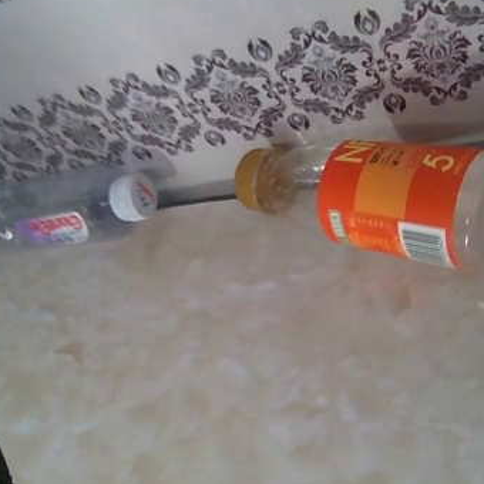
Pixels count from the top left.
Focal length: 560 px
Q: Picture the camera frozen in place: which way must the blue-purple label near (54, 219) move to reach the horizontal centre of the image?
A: Right
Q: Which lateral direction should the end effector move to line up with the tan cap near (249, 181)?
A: Left
